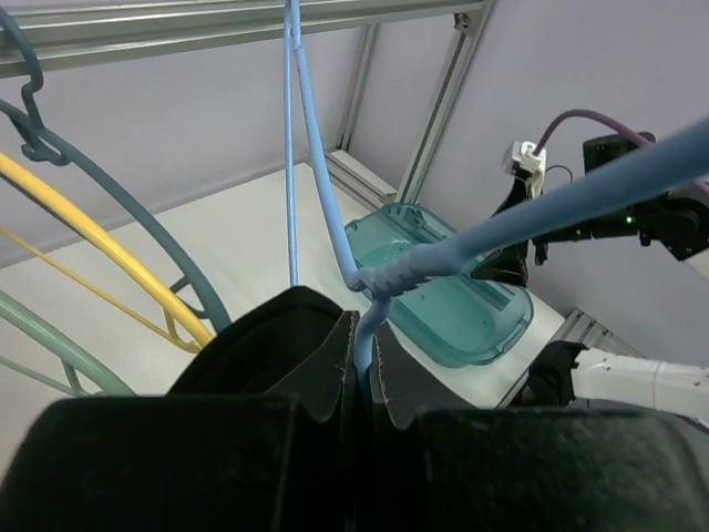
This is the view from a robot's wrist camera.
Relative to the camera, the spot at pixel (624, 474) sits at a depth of 1.2 inches.
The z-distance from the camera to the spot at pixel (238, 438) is 1.3 inches.
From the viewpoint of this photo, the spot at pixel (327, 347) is 4.3 inches away.
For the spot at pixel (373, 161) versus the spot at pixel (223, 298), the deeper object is the spot at pixel (373, 161).
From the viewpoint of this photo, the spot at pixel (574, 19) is 28.6 inches away.
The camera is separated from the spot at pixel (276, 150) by 41.2 inches.
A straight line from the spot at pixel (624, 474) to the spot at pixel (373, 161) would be 46.6 inches long.
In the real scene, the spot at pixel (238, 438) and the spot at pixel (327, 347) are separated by 3.0 inches, point to point.
